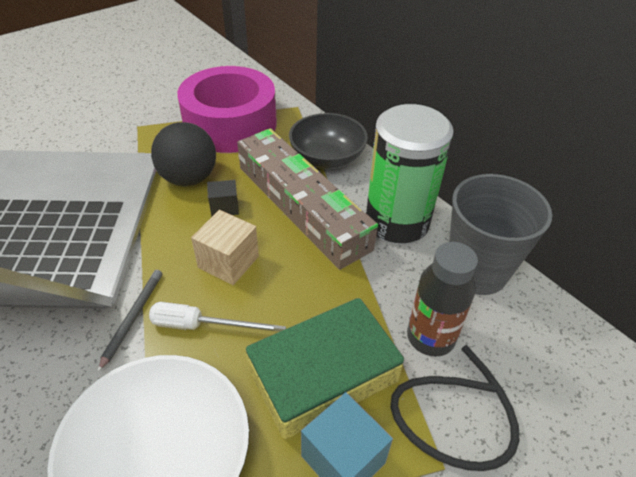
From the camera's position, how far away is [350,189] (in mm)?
580

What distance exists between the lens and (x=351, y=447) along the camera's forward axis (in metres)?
0.339

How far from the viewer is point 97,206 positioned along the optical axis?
20.89 inches

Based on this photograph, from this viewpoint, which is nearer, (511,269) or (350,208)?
(511,269)

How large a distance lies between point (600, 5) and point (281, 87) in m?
0.429

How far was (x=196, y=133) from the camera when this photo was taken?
1.760ft

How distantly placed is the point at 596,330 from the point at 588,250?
45.9cm

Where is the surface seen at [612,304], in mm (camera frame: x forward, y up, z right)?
(877, -108, 487)

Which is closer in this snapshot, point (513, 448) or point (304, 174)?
point (513, 448)

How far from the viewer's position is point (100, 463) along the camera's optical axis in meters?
0.366

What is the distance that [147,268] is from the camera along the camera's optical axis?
1.619ft

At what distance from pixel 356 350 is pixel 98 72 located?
0.570 metres

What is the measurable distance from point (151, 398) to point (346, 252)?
204 mm

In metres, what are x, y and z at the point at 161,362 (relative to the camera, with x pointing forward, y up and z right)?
(0.397, -0.092, -0.117)

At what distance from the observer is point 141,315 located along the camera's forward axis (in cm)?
46.1

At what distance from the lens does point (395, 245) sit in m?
0.524

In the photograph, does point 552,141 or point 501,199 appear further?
point 552,141
